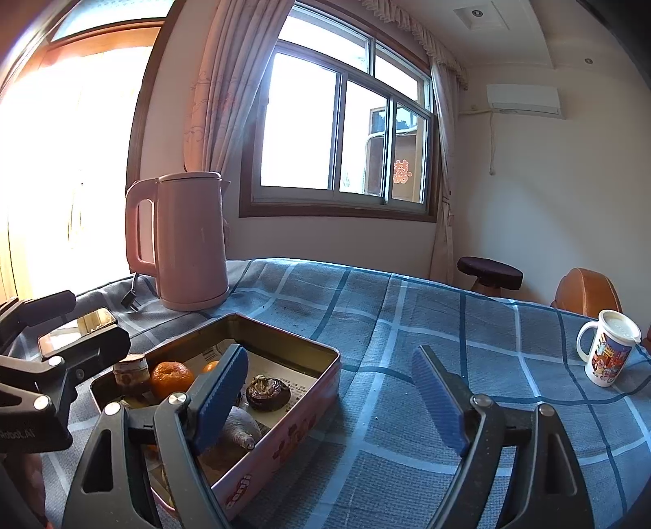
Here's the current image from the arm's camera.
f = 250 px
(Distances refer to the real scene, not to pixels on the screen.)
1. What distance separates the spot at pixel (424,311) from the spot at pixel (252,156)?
Around 1077 millimeters.
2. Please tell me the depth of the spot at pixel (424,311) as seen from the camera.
367 millimeters or so.
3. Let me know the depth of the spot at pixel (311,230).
About 1401 millimeters from the camera.
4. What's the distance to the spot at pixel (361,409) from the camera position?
Somewhere near 213 millimeters.
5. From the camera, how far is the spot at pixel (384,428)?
About 189 millimeters from the camera.
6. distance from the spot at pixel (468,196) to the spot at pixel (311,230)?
I'd say 1795 millimeters.
